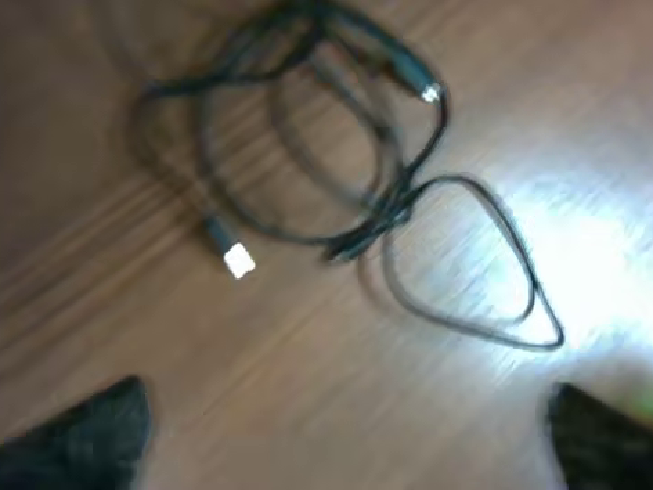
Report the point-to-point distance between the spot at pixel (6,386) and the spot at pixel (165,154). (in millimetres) 123 millimeters
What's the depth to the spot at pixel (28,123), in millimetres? 208 millimeters
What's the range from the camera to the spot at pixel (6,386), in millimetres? 205 millimeters
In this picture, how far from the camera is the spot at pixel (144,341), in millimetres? 217 millimeters
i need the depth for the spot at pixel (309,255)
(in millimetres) 234 millimeters
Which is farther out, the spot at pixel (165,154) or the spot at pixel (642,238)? the spot at pixel (642,238)
